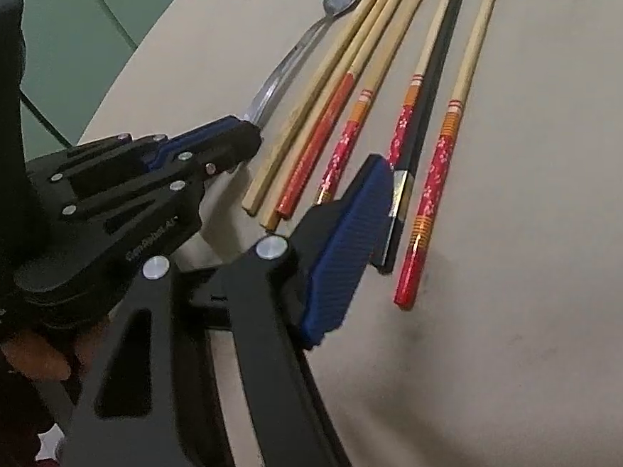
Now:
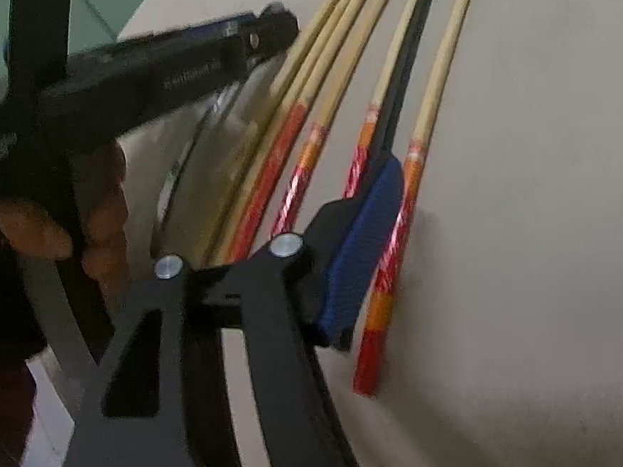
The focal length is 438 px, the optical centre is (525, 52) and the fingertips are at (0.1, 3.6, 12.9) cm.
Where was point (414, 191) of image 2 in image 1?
[441, 183]
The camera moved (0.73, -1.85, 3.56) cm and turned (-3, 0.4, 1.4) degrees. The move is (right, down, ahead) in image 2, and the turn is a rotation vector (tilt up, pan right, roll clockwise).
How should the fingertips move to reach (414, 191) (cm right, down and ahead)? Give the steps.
Match in image 1: (441, 183)
Lens distortion: too large to triangulate
Depth ≈ 14.0 cm
Right of the camera ≈ -3.8 cm
Down from the camera ≈ 4.8 cm
From the fingertips = (right, down, depth) - fingertips = (-3.8, 4.8, 14.0) - (0.1, 3.6, 12.9) = (-3.9, 1.2, 1.1) cm
Between the fingers? maybe
